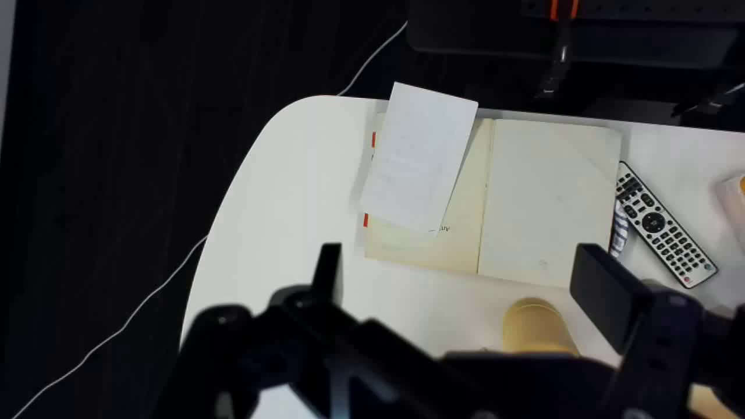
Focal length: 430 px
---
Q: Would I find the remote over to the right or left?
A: right
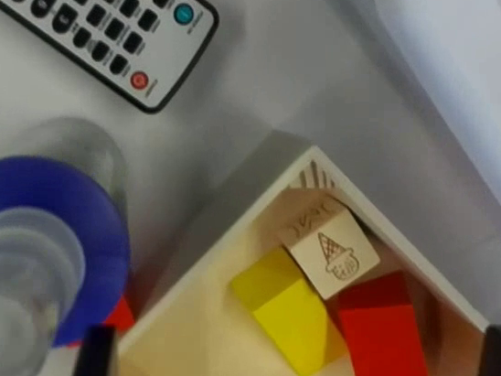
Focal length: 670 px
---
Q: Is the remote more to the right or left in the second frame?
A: left
